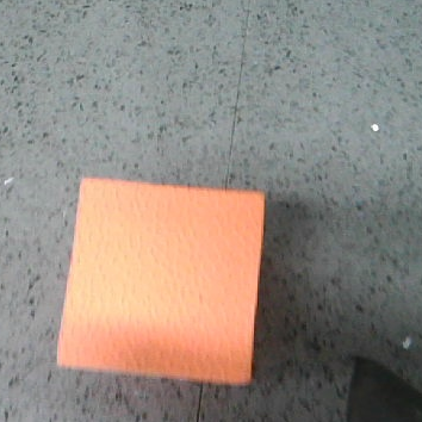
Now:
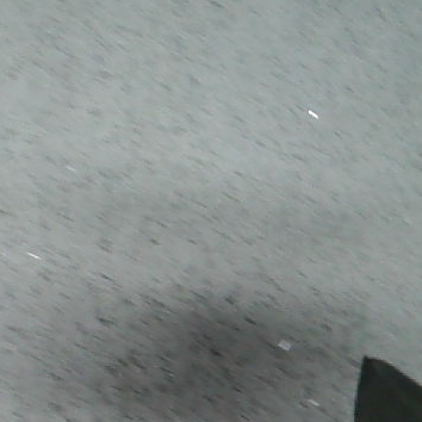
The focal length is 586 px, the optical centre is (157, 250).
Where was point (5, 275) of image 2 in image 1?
[66, 239]
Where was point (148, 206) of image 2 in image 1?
[236, 163]
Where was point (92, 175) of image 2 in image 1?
[171, 127]
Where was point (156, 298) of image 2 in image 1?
hidden
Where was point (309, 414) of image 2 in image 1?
out of view
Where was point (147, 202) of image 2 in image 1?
[235, 158]
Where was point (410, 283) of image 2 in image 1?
out of view
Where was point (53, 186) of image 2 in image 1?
[125, 139]
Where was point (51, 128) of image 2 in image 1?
[128, 72]
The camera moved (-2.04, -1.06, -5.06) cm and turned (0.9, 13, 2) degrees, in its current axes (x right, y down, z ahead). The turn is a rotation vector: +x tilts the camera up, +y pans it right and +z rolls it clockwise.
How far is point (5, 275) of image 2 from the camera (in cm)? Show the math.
In image 1: (66, 239)
Lens distortion: small
Without the rotation = (66, 239) rotated by (-0.9, -13, -2) degrees = (-78, 254)
Parallax in x = -78 - 5 = -83 px
Pixels from centre = -78 - 157 = -235 px
Depth = (focal length * move right - pixels from centre * move ahead) / parallax = (586 * (-2.04) - (-235) * (-5.06)) / (-83) = (-1195.44 - 1189.1) / (-83) = -2384.54 / (-83) = 28.7 cm
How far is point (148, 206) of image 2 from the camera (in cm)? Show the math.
In image 1: (236, 163)
Lens distortion: small
Without the rotation = (236, 163) rotated by (-0.9, -13, -2) degrees = (99, 172)
Parallax in x = 99 - 148 = -49 px
Pixels from centre = 99 - 157 = -58 px
Depth = (focal length * move right - pixels from centre * move ahead) / parallax = (586 * (-2.04) - (-58) * (-5.06)) / (-49) = (-1195.44 - 293.48) / (-49) = -1488.92 / (-49) = 30.4 cm
